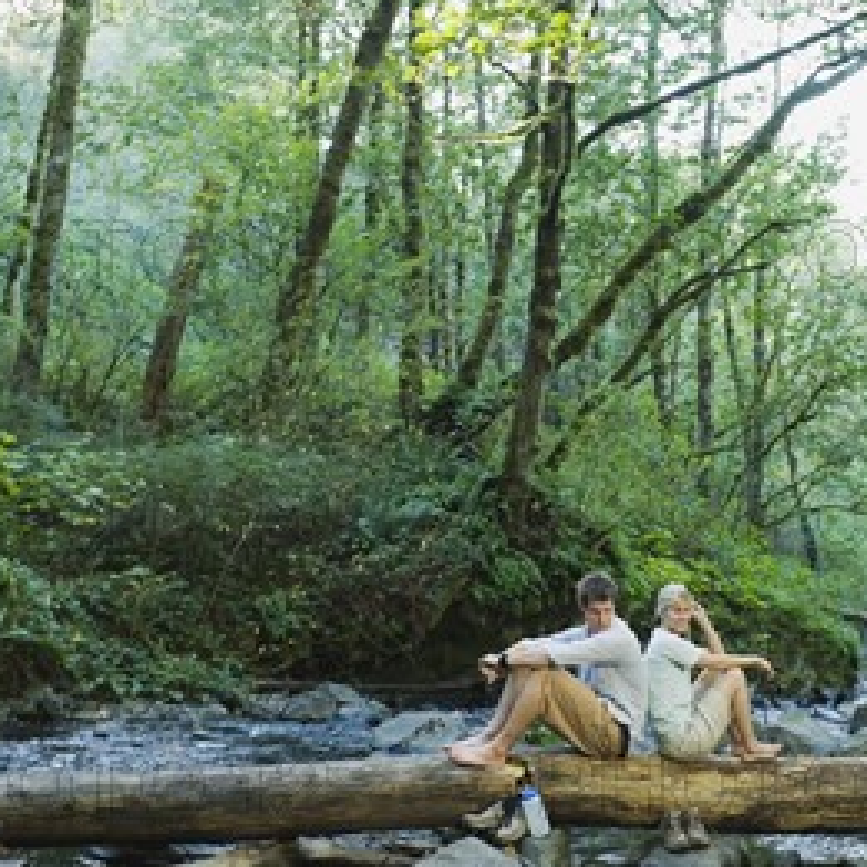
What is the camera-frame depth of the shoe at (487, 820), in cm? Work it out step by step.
Edge pixels: (461, 820), (521, 820)
Real size parallel to the image plane ≈ 33.4 cm
Size in the image = 521 − 461 = 60 px
Focal length ≈ 1440 px
Distance from the camera = focal length × real size / size in the image = 1440 × 33.4 / 60 = 801.6 cm
